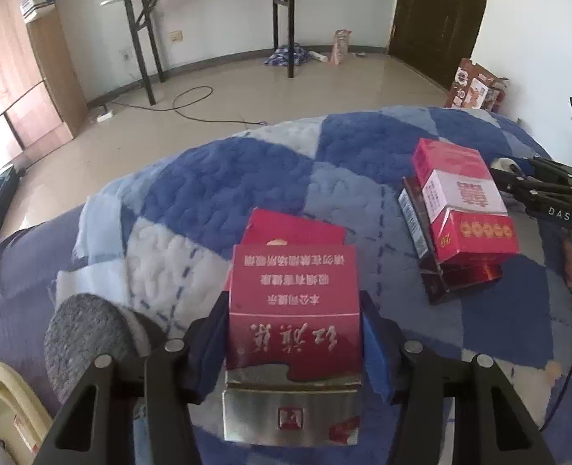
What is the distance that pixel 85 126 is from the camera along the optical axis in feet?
3.751

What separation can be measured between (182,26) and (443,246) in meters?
1.828

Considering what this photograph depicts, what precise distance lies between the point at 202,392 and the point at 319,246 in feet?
0.245

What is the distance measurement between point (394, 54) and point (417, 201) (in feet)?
7.699

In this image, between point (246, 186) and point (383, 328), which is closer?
point (383, 328)

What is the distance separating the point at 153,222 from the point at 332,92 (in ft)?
4.475

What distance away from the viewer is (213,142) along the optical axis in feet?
0.668

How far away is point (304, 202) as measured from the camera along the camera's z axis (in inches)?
7.04

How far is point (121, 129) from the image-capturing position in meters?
1.081

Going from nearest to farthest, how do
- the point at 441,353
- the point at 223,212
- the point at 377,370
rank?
the point at 377,370 → the point at 441,353 → the point at 223,212

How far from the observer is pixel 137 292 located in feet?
0.477

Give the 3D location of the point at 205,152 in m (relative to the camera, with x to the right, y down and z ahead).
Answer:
(-0.066, -0.065, 0.196)

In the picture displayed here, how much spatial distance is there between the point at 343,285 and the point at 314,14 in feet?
6.695

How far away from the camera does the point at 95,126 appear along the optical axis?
3.708ft

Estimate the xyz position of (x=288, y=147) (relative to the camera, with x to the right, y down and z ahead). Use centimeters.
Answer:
(0.2, -6.9, 20.3)

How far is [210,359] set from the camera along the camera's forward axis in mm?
77

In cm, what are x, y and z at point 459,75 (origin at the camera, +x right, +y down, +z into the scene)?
(87.1, -79.9, 89.9)

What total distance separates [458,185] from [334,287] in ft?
0.355

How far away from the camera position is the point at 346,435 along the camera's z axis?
8.3 centimetres

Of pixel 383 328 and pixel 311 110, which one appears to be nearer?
pixel 383 328

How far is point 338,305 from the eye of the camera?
99mm

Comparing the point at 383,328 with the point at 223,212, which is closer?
the point at 383,328

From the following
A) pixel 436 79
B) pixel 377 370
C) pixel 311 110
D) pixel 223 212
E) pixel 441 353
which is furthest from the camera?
pixel 436 79
